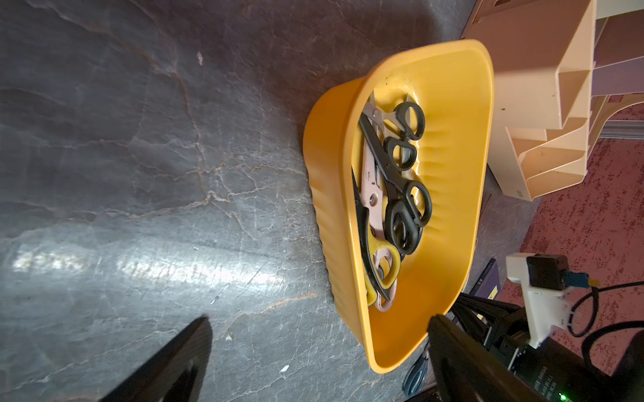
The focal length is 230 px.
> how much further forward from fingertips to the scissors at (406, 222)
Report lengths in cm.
~13.7 centimeters
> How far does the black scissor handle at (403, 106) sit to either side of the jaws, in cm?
right by 7.5 centimeters
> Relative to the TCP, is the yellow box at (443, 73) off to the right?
yes
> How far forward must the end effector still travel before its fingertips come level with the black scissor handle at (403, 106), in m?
~0.152 meters
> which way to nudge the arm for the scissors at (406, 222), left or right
right
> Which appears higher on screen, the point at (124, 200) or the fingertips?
the point at (124, 200)
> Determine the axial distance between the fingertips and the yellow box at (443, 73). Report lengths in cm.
~14.3 centimeters
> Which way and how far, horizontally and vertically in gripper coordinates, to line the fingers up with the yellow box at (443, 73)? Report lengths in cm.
right by 10.0 centimeters, then up by 9.1 centimeters
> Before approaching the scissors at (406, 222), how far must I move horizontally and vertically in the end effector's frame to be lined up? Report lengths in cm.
right by 9.0 centimeters, then down by 3.8 centimeters
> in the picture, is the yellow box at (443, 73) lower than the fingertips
no
